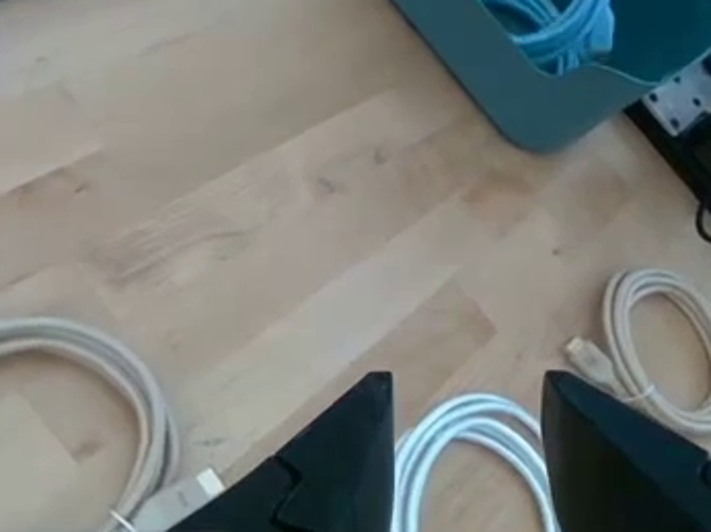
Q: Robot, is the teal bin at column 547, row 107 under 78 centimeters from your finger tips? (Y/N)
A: Y.
